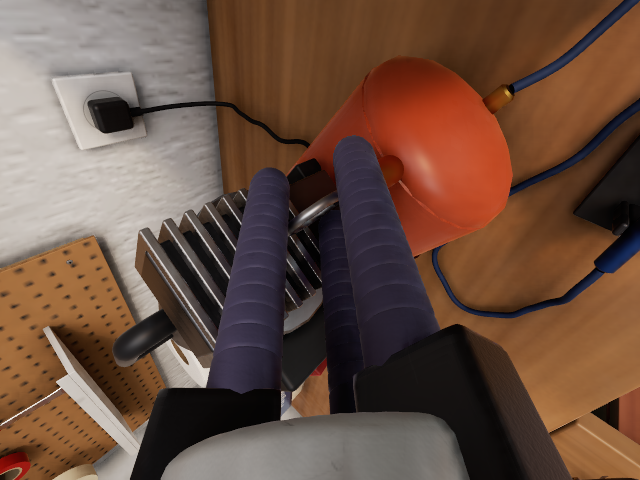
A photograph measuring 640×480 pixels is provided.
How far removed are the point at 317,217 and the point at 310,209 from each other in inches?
1.07

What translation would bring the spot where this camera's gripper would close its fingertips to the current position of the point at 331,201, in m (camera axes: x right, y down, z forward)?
(0.005, 0.012, -0.026)

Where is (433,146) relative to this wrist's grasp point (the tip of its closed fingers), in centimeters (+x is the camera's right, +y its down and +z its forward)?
(6.0, -2.3, 2.0)

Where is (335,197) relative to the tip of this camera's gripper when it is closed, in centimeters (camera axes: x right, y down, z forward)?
(0.6, 1.0, -2.4)

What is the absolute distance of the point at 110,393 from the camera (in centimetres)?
62.6

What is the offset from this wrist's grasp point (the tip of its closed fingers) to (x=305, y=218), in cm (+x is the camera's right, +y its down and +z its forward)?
(-0.5, 1.9, -2.7)

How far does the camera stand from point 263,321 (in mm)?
74

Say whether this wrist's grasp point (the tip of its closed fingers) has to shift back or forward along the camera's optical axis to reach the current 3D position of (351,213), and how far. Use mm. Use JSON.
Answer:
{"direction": "back", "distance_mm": 52}

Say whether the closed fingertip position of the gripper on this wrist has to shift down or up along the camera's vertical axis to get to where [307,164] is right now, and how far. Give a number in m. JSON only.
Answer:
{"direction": "up", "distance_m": 0.024}

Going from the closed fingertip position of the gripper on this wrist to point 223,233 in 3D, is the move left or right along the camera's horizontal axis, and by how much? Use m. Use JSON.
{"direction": "left", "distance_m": 0.040}

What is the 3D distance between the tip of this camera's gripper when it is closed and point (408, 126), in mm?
61

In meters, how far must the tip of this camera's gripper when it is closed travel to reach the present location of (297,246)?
0.03

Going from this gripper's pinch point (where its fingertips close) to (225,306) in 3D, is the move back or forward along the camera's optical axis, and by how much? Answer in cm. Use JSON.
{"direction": "back", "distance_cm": 5.9}

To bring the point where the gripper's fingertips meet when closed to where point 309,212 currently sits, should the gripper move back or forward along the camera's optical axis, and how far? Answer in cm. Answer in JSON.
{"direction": "back", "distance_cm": 2.8}

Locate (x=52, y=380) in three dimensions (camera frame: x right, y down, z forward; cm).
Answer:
(-44.8, 23.5, 50.3)

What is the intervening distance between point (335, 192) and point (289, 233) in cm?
2.4

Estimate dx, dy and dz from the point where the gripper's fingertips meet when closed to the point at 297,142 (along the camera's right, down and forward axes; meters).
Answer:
(-0.028, -0.099, 0.248)

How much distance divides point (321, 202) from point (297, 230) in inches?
1.03

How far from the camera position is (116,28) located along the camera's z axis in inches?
13.78

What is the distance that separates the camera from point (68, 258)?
0.42 meters
